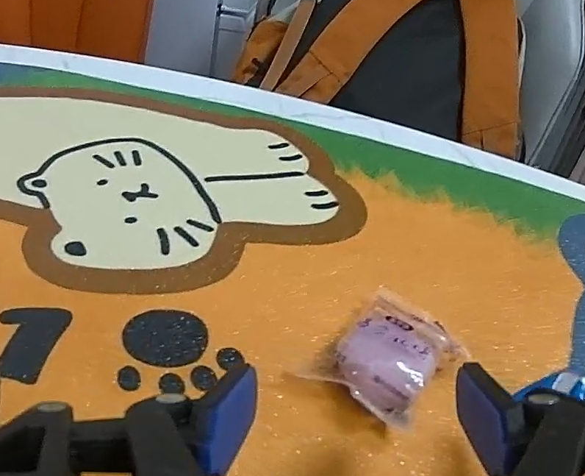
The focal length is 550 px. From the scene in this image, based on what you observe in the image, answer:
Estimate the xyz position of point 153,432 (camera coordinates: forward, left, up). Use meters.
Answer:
(0.088, 0.024, -0.033)

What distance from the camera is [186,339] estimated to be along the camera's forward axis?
0.230 m

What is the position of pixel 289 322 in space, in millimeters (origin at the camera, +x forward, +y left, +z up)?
(247, 2, -38)

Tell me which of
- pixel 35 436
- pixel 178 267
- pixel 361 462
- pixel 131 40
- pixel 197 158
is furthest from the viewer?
pixel 131 40

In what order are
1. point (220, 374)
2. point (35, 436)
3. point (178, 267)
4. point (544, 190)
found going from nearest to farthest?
point (35, 436) < point (220, 374) < point (178, 267) < point (544, 190)

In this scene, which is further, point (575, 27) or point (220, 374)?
point (575, 27)

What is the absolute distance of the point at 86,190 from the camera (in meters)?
0.293

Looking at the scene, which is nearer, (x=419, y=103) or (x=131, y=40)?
(x=419, y=103)

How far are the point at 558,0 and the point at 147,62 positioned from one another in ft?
2.508

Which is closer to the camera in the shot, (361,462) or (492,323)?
(361,462)

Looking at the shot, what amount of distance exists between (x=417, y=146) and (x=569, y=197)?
124 millimetres

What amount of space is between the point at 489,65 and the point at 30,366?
0.579m

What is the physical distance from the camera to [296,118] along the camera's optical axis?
38.7 cm

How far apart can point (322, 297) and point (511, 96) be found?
0.456 m

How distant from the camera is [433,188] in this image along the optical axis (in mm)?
347

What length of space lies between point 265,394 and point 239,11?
0.896 m

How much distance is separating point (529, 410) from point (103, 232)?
22.5cm

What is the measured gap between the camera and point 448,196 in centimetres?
34.4

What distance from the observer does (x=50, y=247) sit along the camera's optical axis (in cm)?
25.6

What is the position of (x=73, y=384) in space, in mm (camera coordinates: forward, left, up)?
(203, 89, -58)

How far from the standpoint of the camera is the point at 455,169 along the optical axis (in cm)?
37.2

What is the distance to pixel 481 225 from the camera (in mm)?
328

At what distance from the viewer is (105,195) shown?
29.2cm
